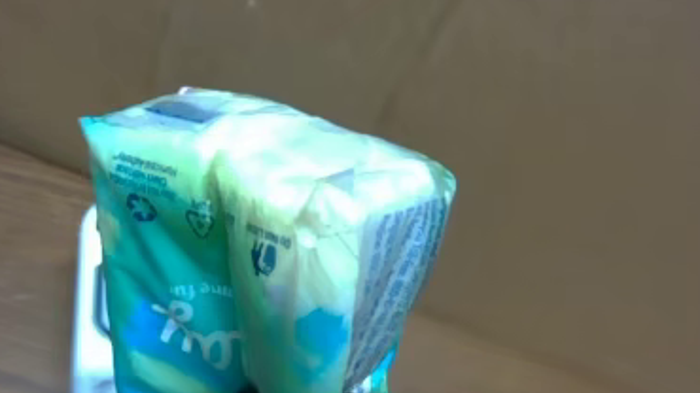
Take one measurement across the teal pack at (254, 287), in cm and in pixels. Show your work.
True size ~ 5.2 cm
Edges: (109, 305), (430, 266)
Apparent size = sqrt((430 - 109)**2 + (305 - 266)**2) = 323 px
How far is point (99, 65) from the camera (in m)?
0.408
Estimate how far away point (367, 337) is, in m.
0.091
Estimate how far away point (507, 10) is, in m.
0.303
